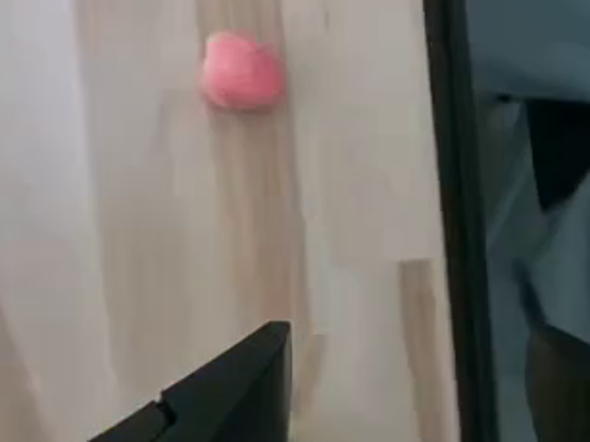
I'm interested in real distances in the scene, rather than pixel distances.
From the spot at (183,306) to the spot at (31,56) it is 4.7 inches.
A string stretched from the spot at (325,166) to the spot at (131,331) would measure 4.5 inches.
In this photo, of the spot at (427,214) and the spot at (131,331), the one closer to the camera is the spot at (131,331).
